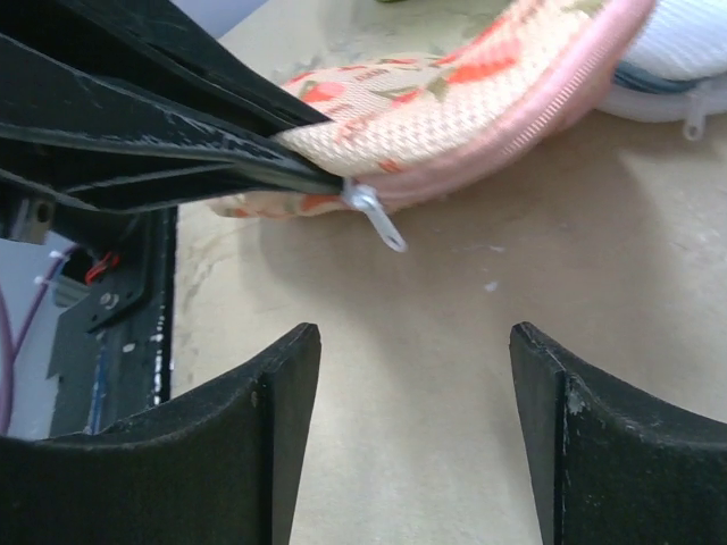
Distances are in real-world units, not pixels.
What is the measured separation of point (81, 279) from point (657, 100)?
48.5 cm

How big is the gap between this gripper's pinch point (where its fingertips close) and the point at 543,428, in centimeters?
5.2

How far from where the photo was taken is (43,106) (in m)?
0.105

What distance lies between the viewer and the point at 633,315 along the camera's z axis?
0.199m

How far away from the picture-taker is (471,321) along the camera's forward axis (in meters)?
0.242

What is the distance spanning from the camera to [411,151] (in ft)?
0.381

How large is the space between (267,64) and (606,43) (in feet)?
1.469

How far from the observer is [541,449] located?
110mm

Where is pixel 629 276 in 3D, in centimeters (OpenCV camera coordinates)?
(11.9, 0.2, 20.7)

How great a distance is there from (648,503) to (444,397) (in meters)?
0.177

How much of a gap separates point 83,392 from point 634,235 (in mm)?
395

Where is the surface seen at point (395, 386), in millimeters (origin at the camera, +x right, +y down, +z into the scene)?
(17, 58, 250)

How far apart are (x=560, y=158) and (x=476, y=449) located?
0.518 ft

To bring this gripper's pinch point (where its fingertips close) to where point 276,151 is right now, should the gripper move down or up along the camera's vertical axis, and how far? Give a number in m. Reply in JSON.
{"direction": "up", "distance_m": 0.052}

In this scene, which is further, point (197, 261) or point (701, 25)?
point (197, 261)

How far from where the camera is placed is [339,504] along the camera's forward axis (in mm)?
238

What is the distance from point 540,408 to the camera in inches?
4.33

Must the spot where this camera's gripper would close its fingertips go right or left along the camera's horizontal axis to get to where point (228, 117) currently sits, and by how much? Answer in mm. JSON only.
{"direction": "left", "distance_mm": 53}

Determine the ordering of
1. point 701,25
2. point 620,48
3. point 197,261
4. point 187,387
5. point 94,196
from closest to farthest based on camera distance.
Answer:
point 620,48, point 94,196, point 701,25, point 187,387, point 197,261

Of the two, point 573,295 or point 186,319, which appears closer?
point 573,295

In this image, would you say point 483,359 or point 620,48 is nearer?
point 620,48

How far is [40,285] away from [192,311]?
9.32 inches

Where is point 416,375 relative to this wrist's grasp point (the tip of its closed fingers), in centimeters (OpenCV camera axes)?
(1.1, 3.4, 9.8)

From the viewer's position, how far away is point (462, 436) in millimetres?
218

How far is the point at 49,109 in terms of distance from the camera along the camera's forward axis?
0.105 metres

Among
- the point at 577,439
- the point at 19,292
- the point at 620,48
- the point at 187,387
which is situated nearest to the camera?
the point at 577,439

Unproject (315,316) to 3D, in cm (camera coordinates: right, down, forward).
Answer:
(-2.8, 2.7, 30.5)
